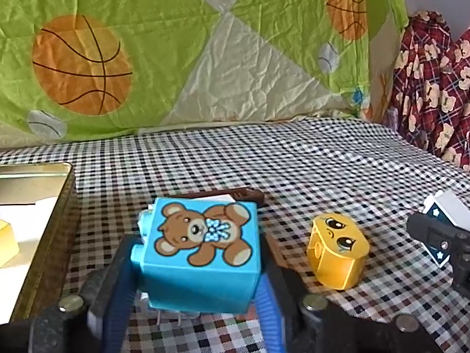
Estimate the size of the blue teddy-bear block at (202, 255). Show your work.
Physical size ≈ 4.2 cm
Endpoints: (132, 252), (260, 258)
Size in the image = √((260 - 132)² + (258 - 252)²) = 128 px
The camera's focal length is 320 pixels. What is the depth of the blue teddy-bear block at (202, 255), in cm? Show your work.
Distance from the camera = focal length · physical size / size in the image = 320 · 4.2 / 128 = 10.5 cm
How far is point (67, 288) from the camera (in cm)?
20.5
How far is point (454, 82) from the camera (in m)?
0.63
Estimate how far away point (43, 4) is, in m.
0.38
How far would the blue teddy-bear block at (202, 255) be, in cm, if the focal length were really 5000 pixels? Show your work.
Distance from the camera = focal length · physical size / size in the image = 5000 · 4.2 / 128 = 164.1 cm
